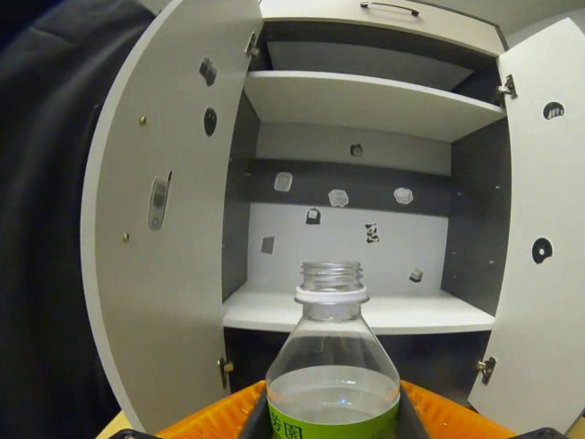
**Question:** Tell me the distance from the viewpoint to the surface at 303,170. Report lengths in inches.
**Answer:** 25.7 inches, roughly.

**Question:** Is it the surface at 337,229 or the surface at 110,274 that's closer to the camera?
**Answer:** The surface at 110,274.

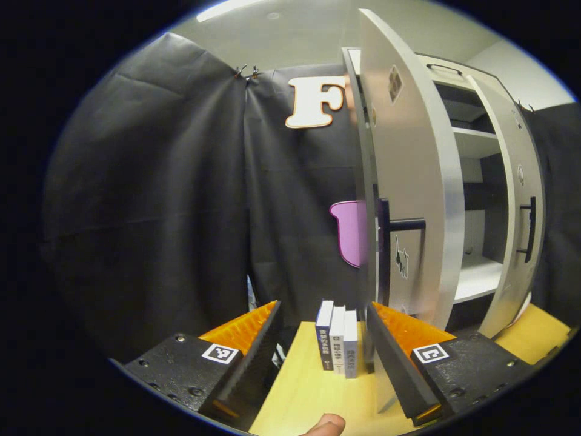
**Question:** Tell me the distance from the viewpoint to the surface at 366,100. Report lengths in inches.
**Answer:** 11.5 inches, roughly.

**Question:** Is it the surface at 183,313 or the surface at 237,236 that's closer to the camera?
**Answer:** The surface at 183,313.

